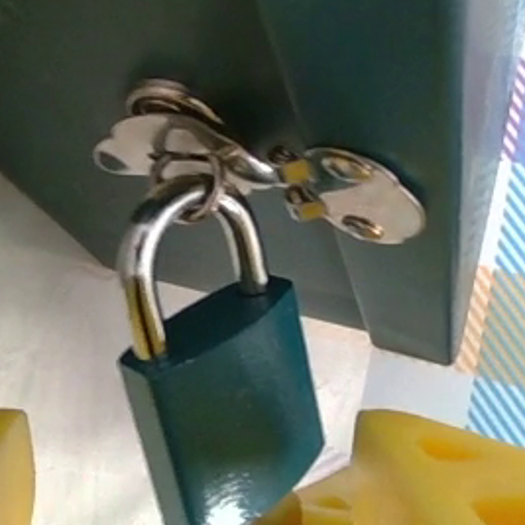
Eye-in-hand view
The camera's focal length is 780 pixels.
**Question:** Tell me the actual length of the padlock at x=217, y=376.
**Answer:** close to 0.045 metres

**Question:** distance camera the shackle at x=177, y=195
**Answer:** The depth is 0.090 metres.

